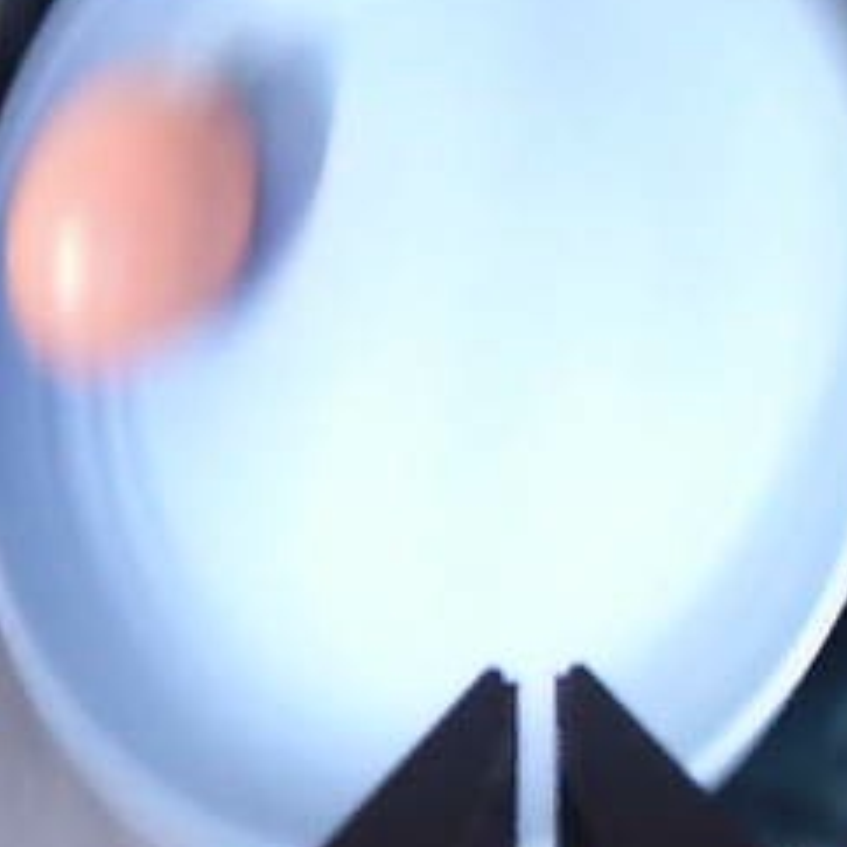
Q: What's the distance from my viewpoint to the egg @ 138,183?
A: 0.290 m
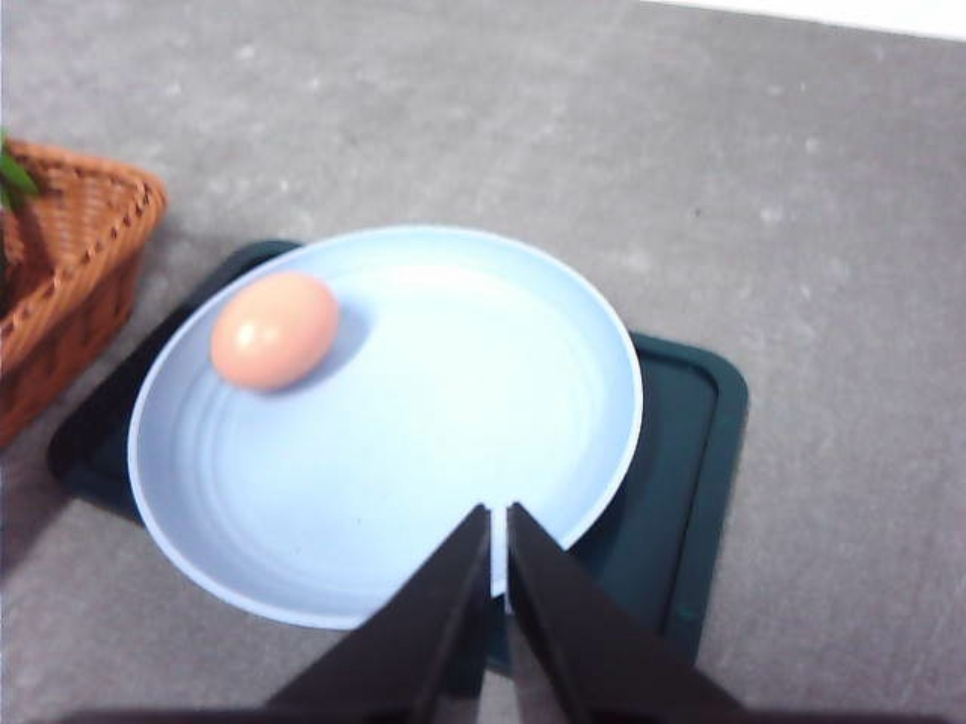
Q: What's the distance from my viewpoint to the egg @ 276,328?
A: 0.280 m
